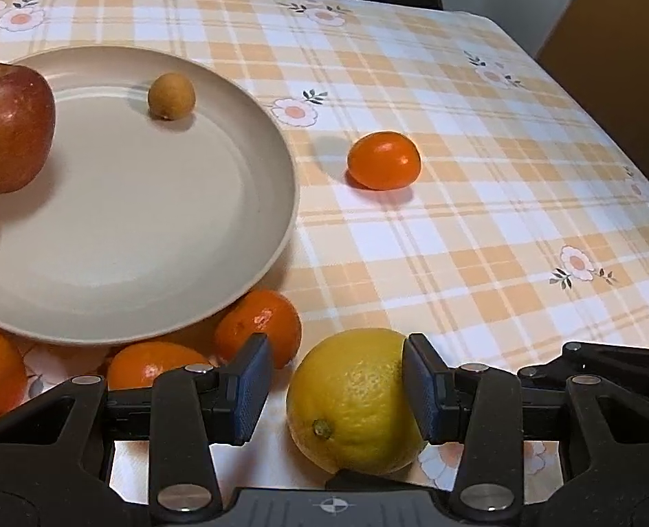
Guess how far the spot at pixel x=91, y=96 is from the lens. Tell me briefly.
Looks like 27.0 centimetres.
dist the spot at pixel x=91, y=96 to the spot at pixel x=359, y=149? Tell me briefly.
Just about 16.2 centimetres.
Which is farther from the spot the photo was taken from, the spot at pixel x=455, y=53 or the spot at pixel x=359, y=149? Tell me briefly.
It's the spot at pixel x=455, y=53.
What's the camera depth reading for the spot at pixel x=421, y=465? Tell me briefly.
It's 20.9 centimetres away.
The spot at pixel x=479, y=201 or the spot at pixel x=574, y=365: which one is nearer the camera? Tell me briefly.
I'd say the spot at pixel x=574, y=365.
